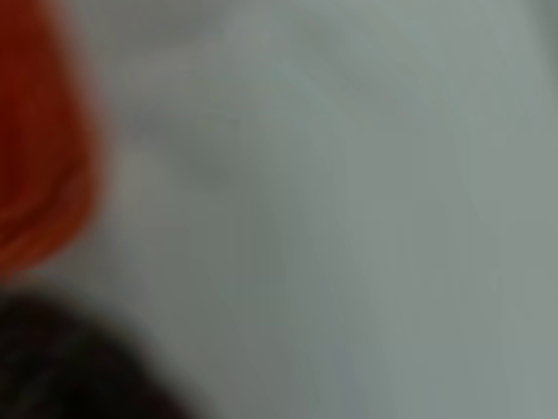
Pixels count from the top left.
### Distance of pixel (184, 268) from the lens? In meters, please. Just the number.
0.403

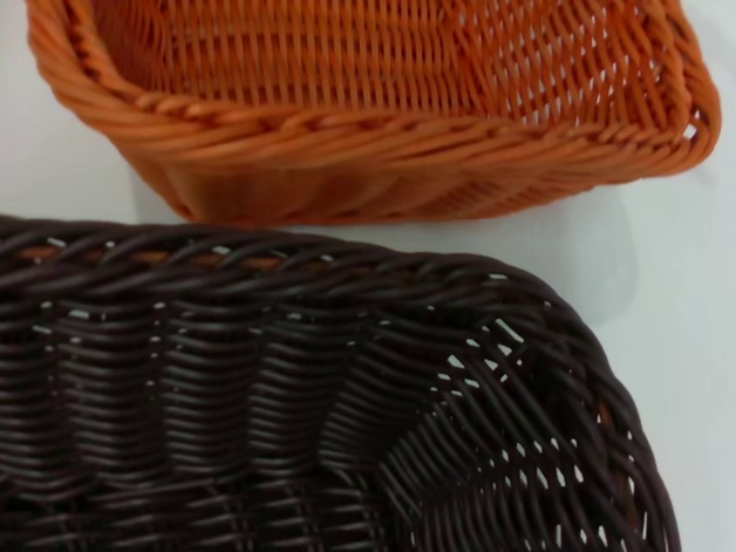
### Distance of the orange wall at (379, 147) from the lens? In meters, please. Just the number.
0.177

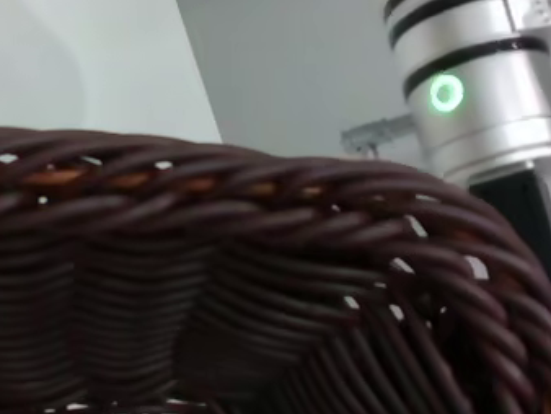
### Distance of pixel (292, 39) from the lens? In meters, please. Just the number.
1.116

